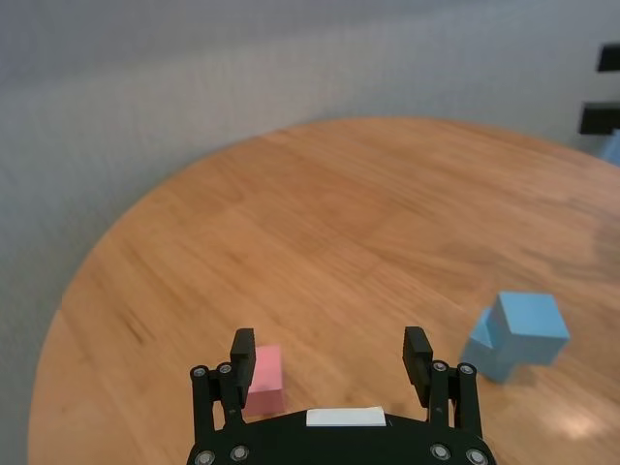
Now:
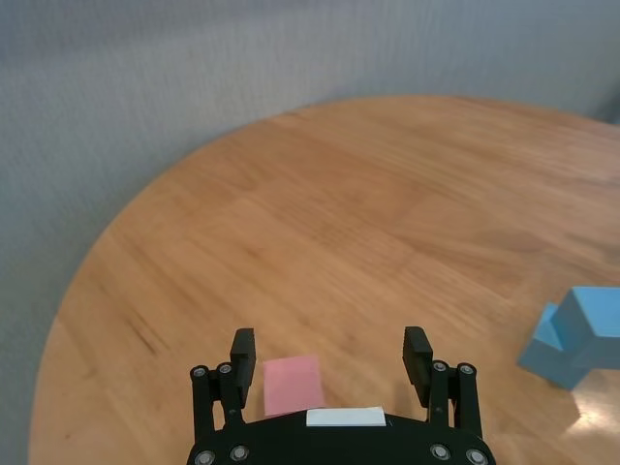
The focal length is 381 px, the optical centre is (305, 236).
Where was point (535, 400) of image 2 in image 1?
hidden
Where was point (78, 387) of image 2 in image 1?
[74, 371]
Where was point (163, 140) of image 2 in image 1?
[162, 154]
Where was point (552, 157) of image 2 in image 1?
[517, 178]
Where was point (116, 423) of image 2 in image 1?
[105, 401]
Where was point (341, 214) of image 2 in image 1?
[319, 225]
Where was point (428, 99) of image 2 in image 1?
[410, 121]
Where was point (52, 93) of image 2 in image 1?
[64, 110]
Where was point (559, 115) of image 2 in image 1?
[529, 140]
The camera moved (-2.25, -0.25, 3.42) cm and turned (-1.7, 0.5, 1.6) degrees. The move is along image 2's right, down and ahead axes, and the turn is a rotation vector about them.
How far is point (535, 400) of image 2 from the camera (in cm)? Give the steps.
In image 1: hidden, so can't triangulate
Depth by eye ≈ 21.3 cm
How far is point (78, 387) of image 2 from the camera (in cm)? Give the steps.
In image 1: (74, 371)
Lens distortion: small
Without the rotation = (74, 371) rotated by (1.7, -0.5, -1.6) degrees = (76, 365)
Shift in y = 365 − 387 = -22 px
Pixels from centre = 365 − 236 = 129 px
Depth = (focal length × move down − pixels from centre × move ahead) ÷ shift = (381 × (-0.25) − 129 × 3.42) ÷ (-22) = (-95.25 − 441.18) ÷ (-22) = -536.43 ÷ (-22) = 24.4 cm
